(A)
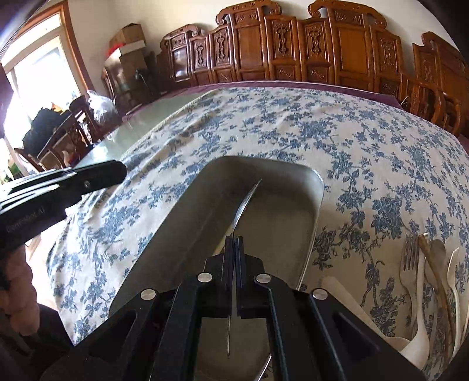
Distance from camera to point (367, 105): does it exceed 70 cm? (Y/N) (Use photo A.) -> N
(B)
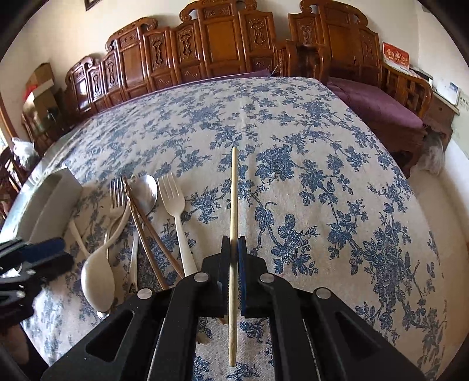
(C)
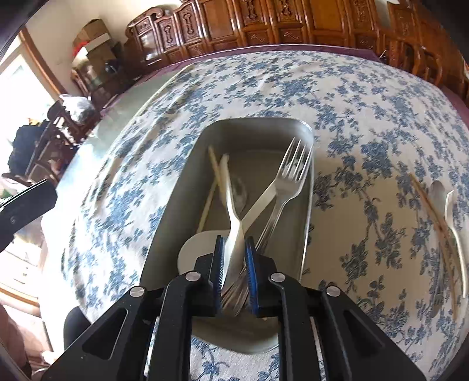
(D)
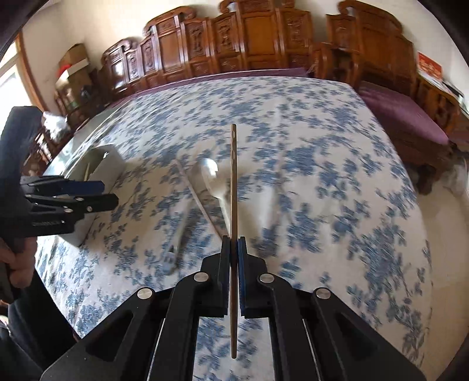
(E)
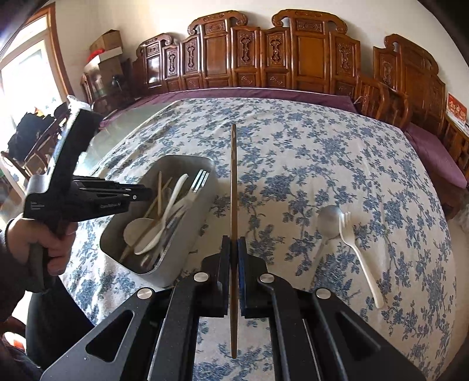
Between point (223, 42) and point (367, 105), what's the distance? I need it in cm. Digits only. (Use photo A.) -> 122.9
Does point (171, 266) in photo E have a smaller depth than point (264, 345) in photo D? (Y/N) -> N
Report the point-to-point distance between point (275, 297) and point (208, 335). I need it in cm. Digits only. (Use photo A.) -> 10.7
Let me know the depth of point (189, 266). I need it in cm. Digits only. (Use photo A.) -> 17.2
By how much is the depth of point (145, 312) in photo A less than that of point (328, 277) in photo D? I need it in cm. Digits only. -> 9.3
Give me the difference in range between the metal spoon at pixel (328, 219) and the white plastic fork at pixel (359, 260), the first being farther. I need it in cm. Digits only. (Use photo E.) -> 4.4
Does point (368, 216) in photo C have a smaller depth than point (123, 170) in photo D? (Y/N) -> Y
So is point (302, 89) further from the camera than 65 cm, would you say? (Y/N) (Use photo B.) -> N
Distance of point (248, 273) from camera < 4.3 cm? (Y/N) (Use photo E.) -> N
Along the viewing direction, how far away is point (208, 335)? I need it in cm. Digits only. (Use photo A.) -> 12.3
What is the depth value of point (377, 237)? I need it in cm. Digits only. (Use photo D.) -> 15.5
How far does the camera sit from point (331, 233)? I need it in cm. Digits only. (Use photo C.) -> 15.5
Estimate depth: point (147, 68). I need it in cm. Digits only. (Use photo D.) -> 116.0
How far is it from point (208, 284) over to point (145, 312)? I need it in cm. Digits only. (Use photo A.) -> 3.1
